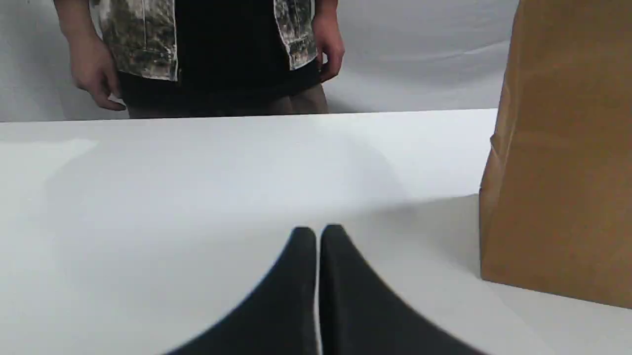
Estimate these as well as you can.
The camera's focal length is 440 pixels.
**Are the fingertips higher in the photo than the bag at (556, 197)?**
no

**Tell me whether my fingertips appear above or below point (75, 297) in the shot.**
above

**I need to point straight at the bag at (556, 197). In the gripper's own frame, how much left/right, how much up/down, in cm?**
right 18.3 and down 7.7

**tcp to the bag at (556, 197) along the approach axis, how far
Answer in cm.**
19.7

